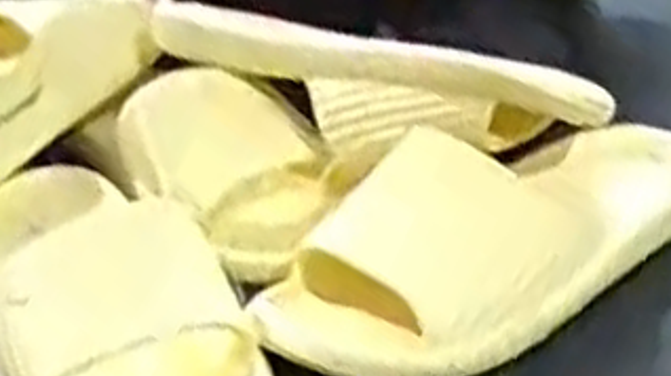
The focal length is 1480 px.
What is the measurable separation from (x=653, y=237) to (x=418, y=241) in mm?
113

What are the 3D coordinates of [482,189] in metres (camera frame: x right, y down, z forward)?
(0.064, 0.000, 0.645)

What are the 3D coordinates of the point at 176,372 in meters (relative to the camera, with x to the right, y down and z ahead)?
(-0.063, 0.074, 0.591)

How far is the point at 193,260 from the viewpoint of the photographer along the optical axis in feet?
2.099

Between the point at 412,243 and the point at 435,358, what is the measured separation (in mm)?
52

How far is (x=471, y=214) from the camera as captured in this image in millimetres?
637

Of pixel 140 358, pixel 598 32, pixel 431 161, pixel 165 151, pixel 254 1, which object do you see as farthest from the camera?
pixel 254 1

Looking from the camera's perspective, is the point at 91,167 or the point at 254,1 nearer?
the point at 91,167

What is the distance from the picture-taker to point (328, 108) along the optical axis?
71.5 centimetres

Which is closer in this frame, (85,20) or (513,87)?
(513,87)

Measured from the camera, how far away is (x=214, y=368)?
0.595 m

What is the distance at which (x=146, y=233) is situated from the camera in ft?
2.150

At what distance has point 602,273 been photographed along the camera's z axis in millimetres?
645

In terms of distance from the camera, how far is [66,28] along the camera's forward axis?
2.596 ft

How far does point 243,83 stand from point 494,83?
12.8 cm

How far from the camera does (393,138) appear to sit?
0.692 m

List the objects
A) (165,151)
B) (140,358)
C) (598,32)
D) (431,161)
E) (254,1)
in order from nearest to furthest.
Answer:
(140,358)
(431,161)
(165,151)
(598,32)
(254,1)

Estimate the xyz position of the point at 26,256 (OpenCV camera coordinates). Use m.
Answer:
(-0.133, 0.030, 0.645)

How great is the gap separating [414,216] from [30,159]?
0.225 m

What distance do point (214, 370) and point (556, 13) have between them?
0.427 meters

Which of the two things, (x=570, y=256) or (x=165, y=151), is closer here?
(x=570, y=256)

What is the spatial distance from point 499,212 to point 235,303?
12.0 cm

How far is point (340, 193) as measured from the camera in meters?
0.686
